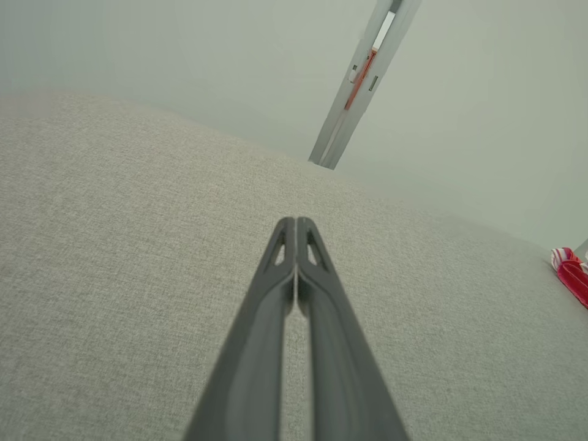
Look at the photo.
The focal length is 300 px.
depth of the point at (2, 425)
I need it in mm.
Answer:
Approximately 134 mm
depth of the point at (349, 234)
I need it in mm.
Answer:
Approximately 344 mm
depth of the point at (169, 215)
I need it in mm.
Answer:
Approximately 265 mm
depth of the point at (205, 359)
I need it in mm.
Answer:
Approximately 189 mm
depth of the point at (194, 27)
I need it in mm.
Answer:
Approximately 635 mm
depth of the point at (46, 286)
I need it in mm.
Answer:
Approximately 183 mm
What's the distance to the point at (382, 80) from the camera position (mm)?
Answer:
Approximately 700 mm
